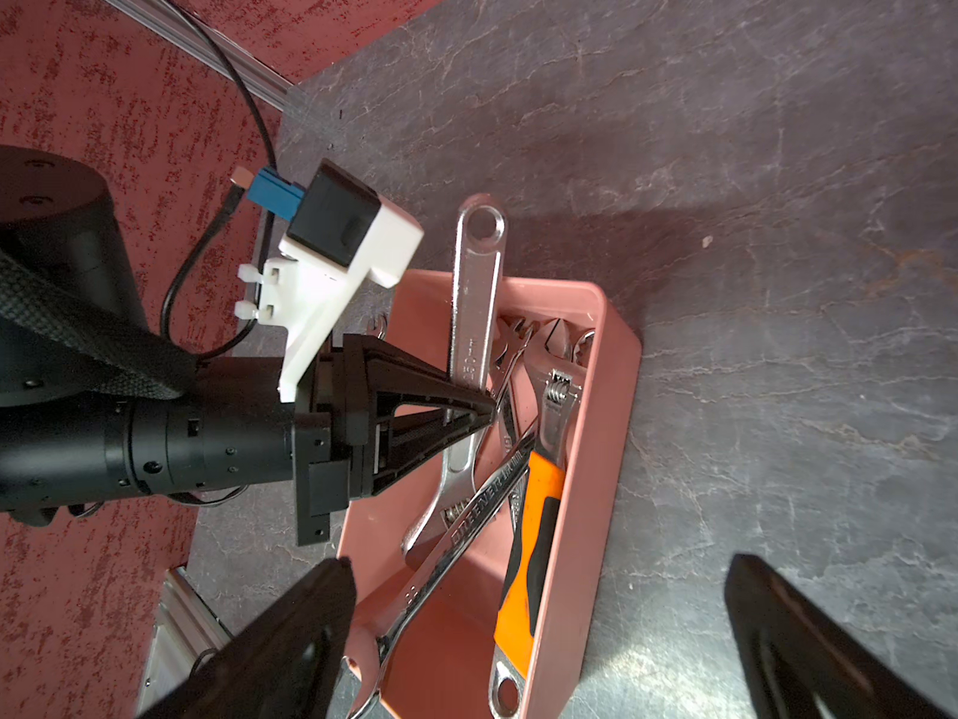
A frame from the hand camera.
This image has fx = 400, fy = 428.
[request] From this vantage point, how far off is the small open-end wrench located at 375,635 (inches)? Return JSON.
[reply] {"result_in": 9.4}
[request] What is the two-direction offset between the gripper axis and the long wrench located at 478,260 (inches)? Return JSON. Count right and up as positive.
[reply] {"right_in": -1.1, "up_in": 1.4}
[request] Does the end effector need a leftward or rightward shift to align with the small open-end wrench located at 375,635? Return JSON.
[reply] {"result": "left"}
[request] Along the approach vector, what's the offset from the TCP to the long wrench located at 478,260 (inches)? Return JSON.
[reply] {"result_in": 5.4}
